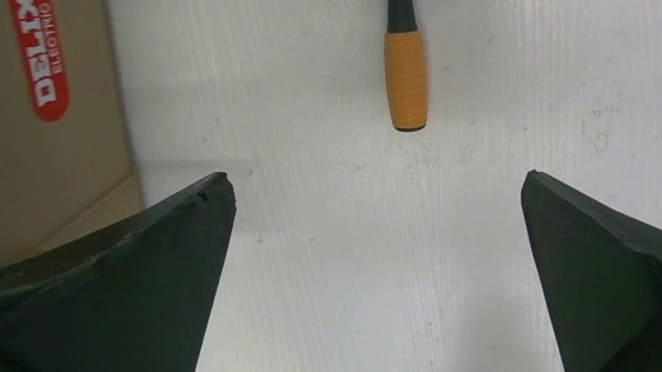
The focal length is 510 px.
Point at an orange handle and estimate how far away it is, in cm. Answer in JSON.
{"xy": [405, 44], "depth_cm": 26.8}
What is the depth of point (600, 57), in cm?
27.6
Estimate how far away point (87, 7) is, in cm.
27.0
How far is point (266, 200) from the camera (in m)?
0.330
